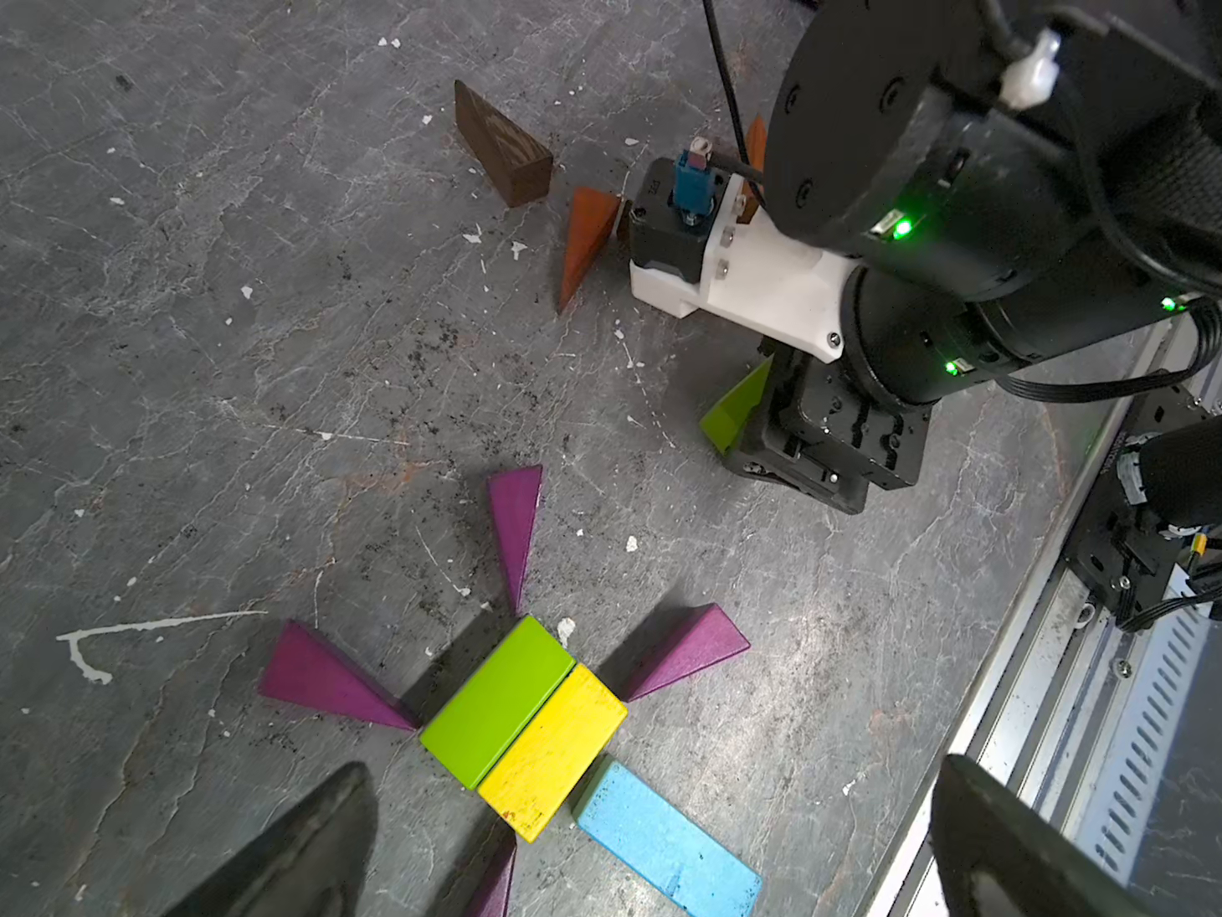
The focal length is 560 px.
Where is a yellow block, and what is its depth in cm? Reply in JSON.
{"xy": [553, 751], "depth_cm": 22.6}
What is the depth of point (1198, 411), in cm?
43.7
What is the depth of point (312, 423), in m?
0.261
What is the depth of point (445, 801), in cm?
23.7
